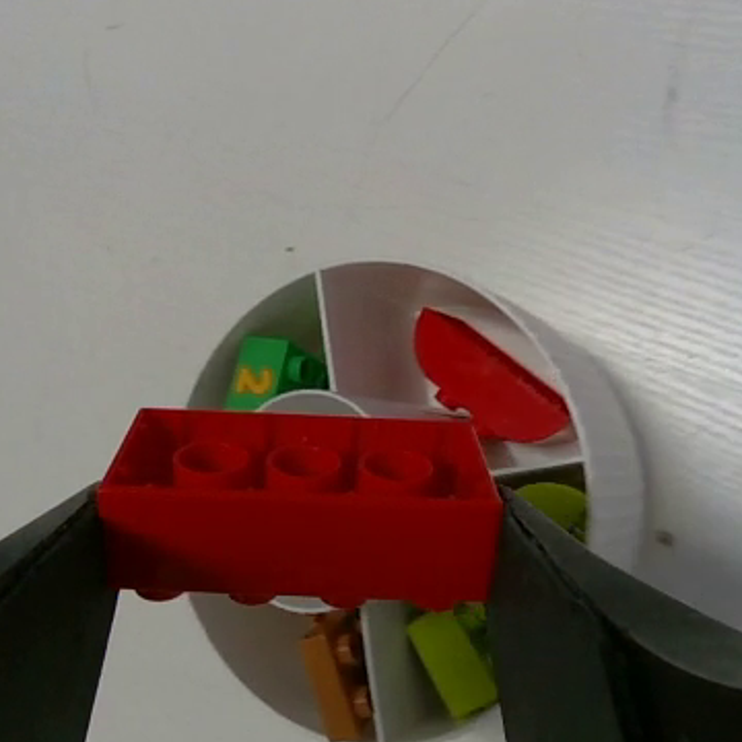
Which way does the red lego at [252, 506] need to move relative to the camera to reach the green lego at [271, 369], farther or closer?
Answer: Farther.
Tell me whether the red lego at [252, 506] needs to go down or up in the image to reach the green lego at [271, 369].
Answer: Up.
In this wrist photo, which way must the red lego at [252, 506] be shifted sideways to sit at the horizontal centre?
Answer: Right.
